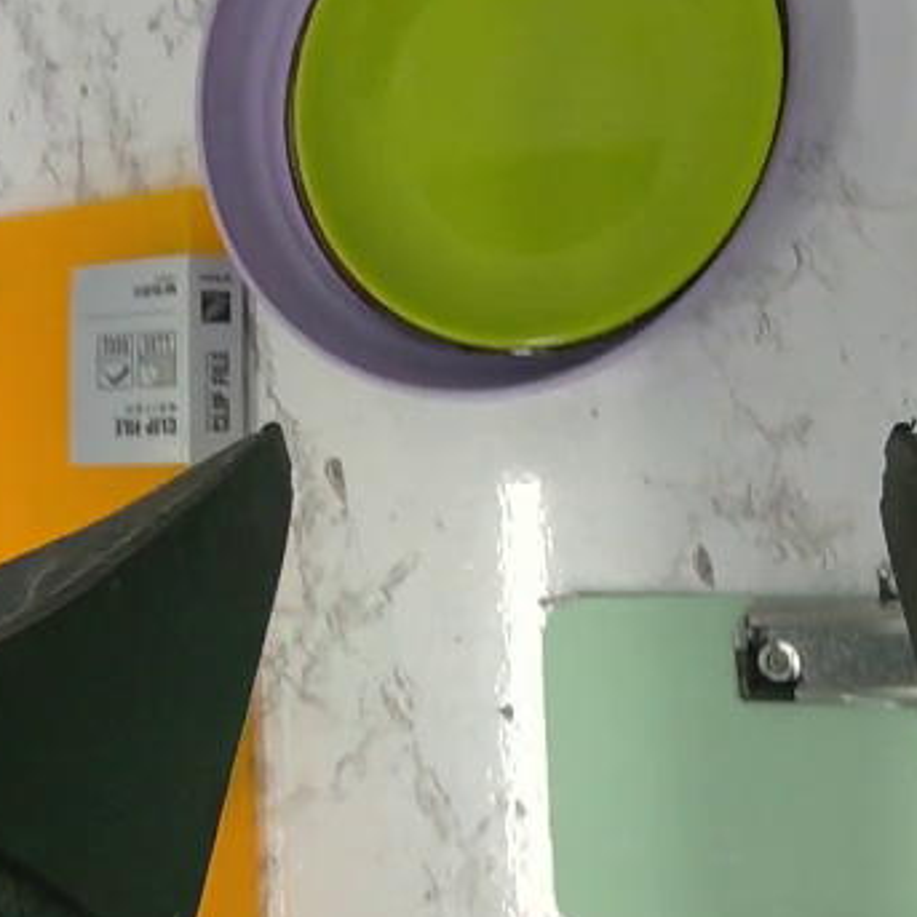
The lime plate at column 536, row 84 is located 19.8 cm from the end effector's fingertips.
